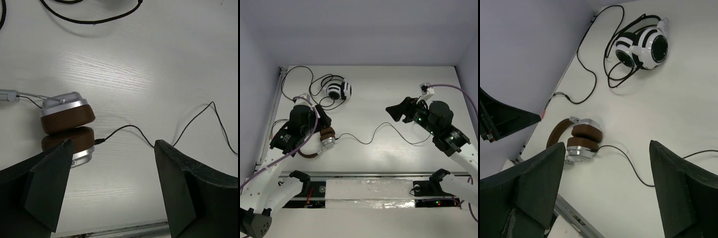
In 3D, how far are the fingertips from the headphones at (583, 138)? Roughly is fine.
14 inches
